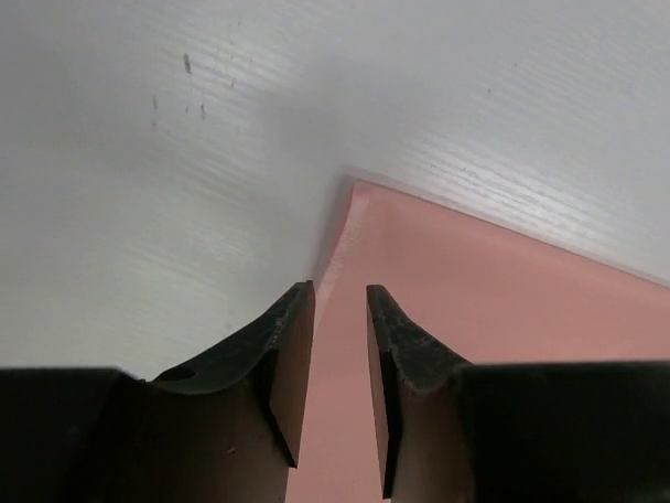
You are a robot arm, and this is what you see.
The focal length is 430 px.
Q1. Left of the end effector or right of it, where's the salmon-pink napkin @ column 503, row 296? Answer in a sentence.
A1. Horizontally, the salmon-pink napkin is offset from the gripper to the right.

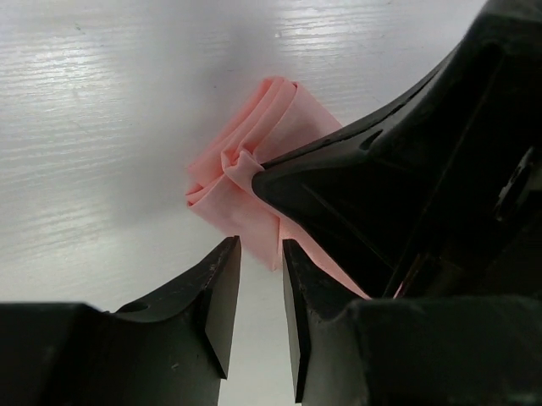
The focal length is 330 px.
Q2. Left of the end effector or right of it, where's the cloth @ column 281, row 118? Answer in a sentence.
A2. Horizontally, the cloth is offset from the gripper to the right.

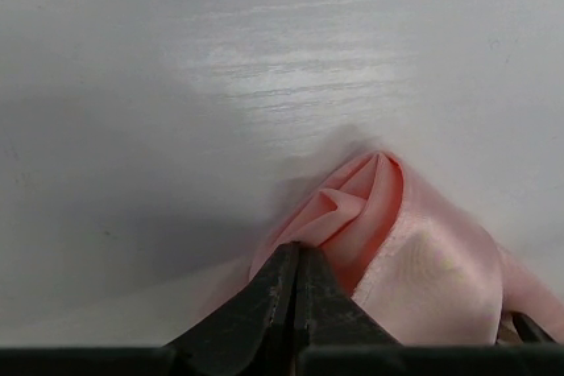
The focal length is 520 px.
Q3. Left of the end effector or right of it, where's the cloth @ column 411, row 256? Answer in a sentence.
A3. Horizontally, the cloth is offset from the gripper to the right.

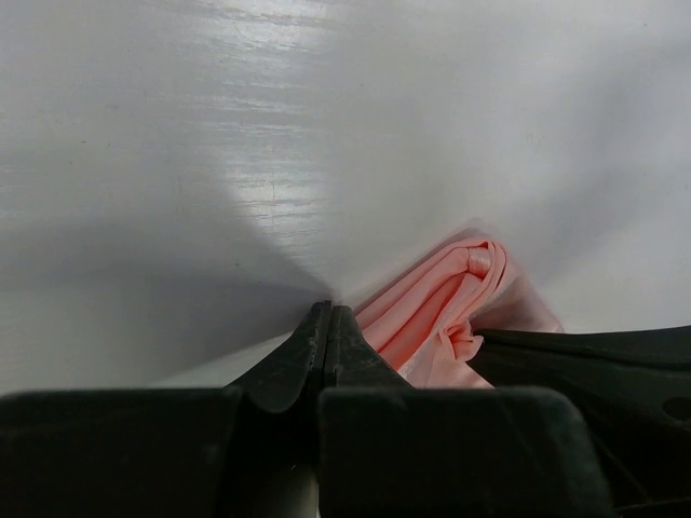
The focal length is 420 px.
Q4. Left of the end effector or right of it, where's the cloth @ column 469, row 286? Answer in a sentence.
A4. Horizontally, the cloth is offset from the gripper to the right.

